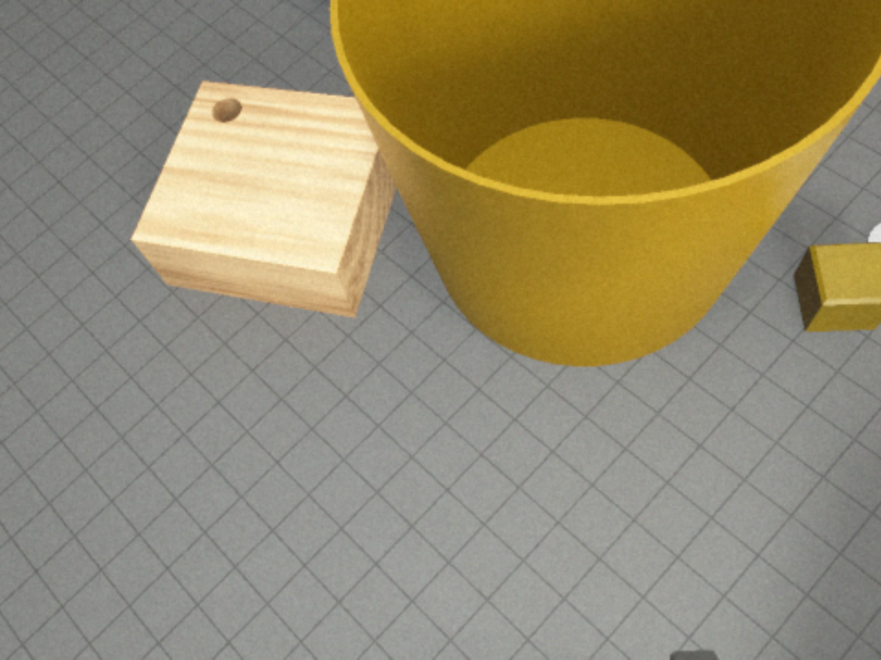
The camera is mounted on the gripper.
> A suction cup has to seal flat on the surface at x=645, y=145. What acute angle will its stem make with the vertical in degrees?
about 0 deg
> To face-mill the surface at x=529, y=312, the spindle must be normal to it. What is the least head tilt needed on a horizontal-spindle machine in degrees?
about 7 deg
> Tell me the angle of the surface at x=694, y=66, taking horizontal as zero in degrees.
about 83 deg
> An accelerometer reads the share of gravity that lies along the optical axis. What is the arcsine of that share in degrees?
about 63 deg
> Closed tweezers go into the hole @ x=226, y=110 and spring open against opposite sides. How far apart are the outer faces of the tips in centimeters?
about 1.3 cm
